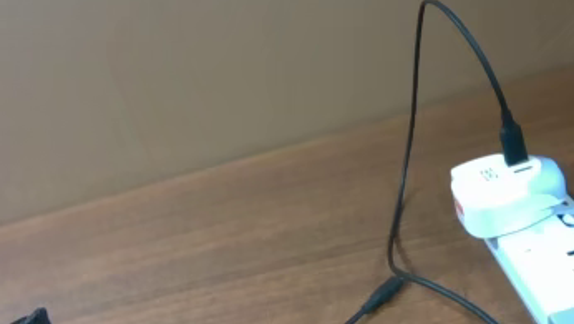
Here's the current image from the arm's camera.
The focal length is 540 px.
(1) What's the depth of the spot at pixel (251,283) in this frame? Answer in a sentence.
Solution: Judging by eye, the spot at pixel (251,283) is 43 cm from the camera.
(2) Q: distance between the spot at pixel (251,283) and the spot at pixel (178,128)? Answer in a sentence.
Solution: The straight-line distance between the spot at pixel (251,283) and the spot at pixel (178,128) is 27 cm.
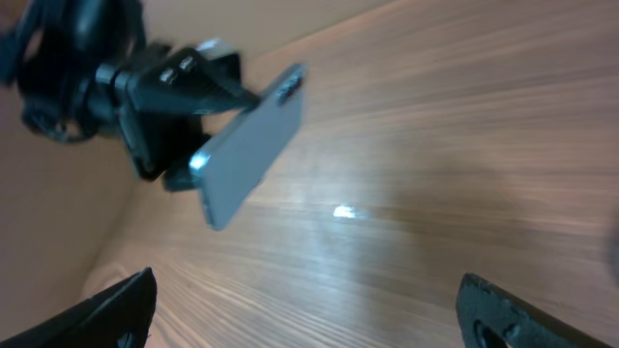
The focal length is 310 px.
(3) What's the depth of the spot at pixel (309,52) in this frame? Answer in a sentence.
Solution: Judging by eye, the spot at pixel (309,52) is 61 cm from the camera.
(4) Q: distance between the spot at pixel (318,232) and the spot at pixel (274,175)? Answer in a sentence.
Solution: The straight-line distance between the spot at pixel (318,232) and the spot at pixel (274,175) is 15 cm.
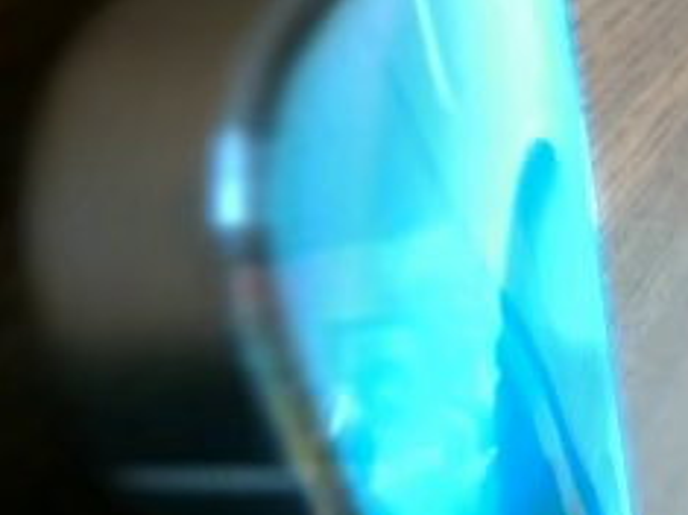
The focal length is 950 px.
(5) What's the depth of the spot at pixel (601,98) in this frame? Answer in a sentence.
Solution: Judging by eye, the spot at pixel (601,98) is 12 cm from the camera.
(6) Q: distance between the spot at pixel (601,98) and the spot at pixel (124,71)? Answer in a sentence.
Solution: The straight-line distance between the spot at pixel (601,98) and the spot at pixel (124,71) is 8 cm.
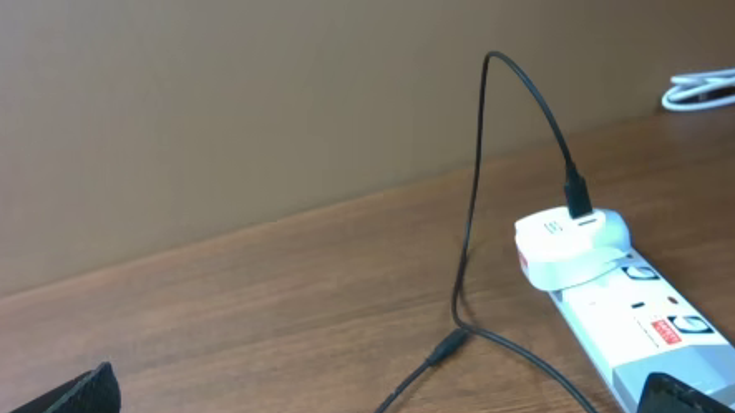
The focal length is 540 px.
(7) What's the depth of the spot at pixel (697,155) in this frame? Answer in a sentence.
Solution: Judging by eye, the spot at pixel (697,155) is 49 cm from the camera.
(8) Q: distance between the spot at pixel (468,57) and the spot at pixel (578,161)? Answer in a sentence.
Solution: The straight-line distance between the spot at pixel (468,57) and the spot at pixel (578,161) is 16 cm.
